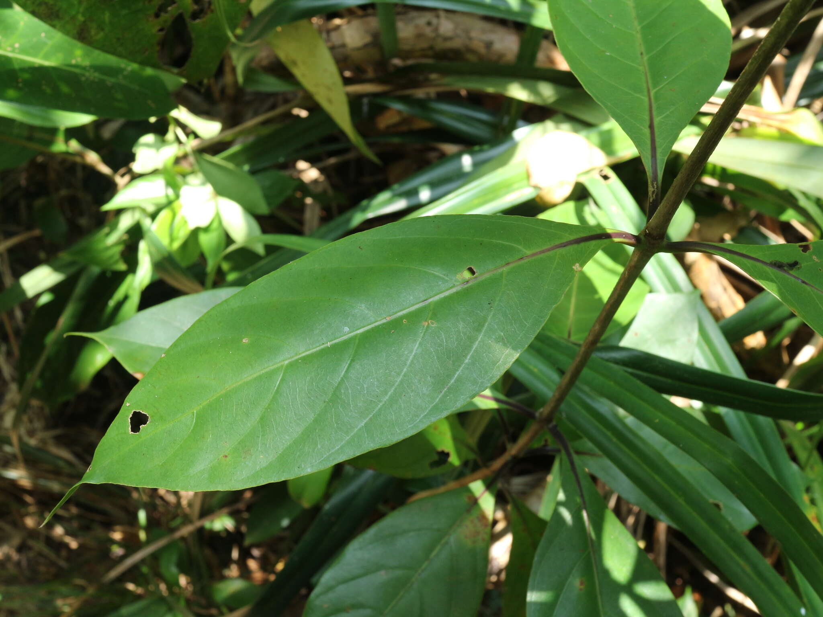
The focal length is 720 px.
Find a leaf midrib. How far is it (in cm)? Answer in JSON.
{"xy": [341, 340], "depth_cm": 18.7}
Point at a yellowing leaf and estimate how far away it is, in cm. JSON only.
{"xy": [316, 74], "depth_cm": 35.4}
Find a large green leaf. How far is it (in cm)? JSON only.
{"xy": [351, 335], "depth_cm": 18.7}
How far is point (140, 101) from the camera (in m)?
0.31
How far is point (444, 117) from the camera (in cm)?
40.3
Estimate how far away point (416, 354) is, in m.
0.19
